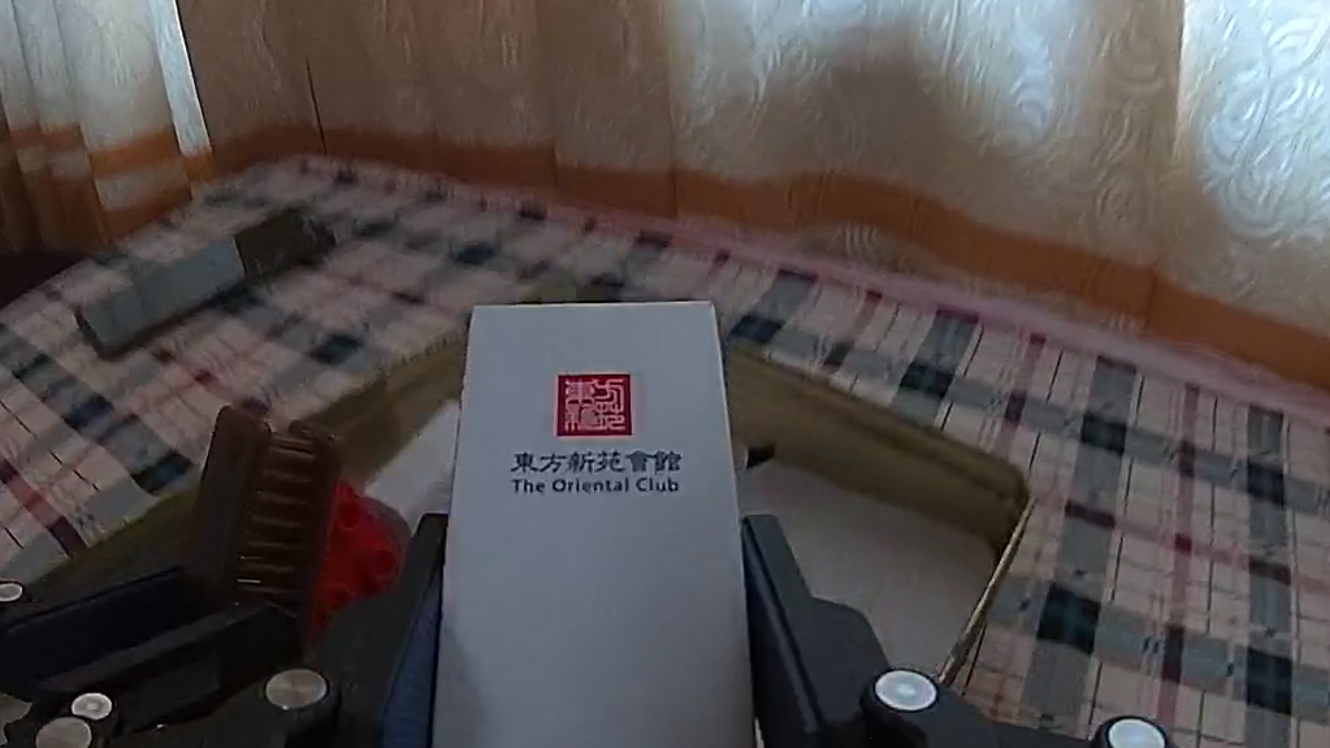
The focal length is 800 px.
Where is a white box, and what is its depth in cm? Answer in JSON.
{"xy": [594, 635], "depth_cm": 9.7}
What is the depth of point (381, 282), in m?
0.428
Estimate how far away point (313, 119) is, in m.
0.600
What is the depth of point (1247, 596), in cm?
20.5
